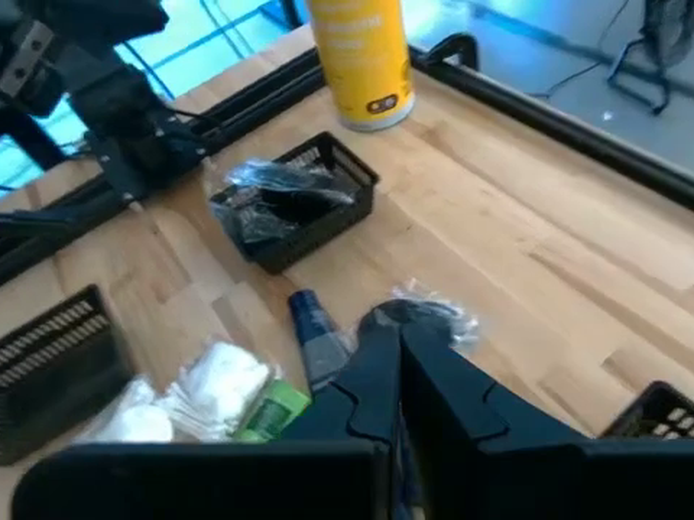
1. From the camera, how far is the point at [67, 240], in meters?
0.603
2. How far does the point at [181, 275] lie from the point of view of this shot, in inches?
20.8
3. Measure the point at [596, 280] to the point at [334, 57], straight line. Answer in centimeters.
36.4
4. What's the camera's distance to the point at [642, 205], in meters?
0.445
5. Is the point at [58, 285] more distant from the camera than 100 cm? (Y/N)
N
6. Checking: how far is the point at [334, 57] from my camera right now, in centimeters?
53.2
